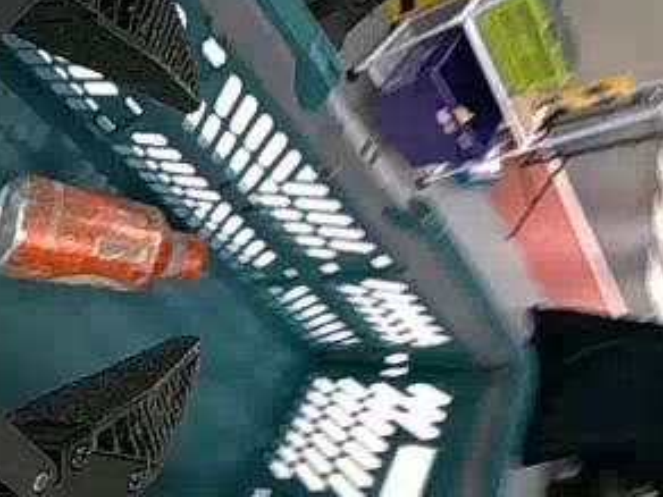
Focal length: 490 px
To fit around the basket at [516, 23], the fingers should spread 20 cm.
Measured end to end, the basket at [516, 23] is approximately 31 cm.
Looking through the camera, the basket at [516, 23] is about 159 cm away.
